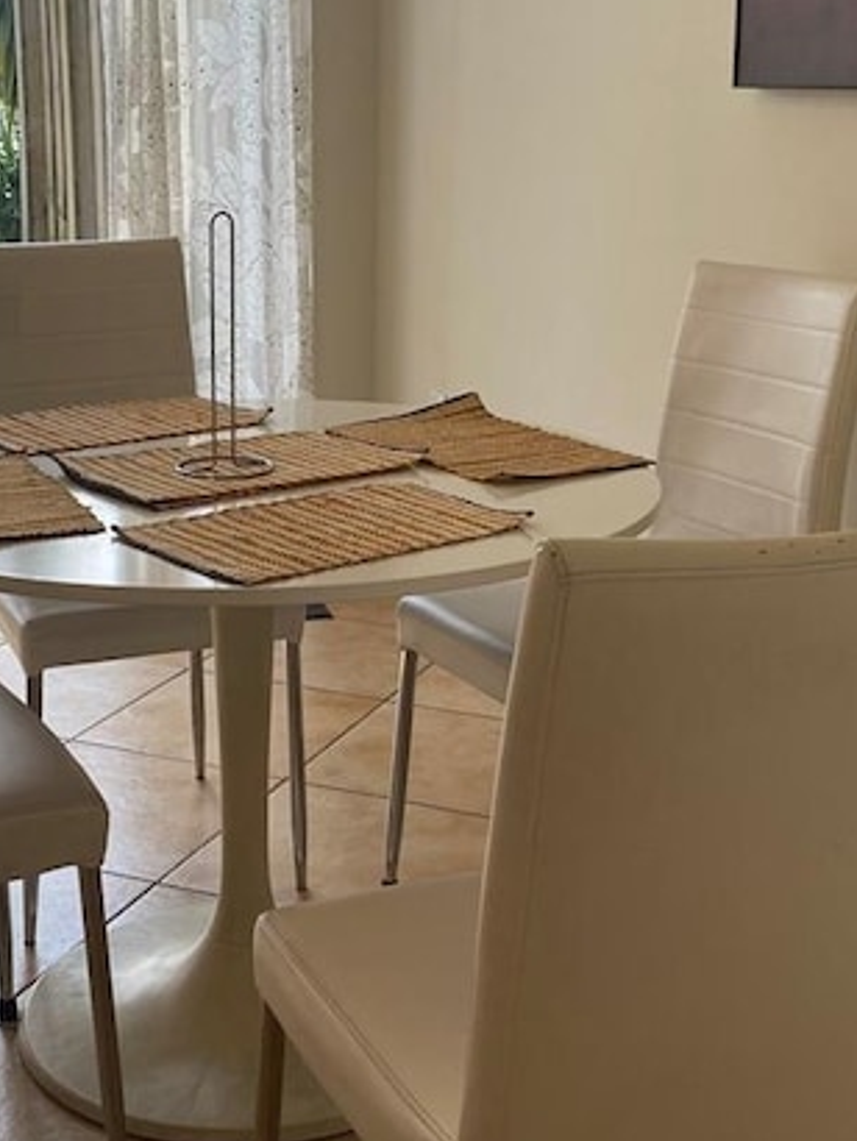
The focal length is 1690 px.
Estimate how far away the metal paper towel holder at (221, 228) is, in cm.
216.1
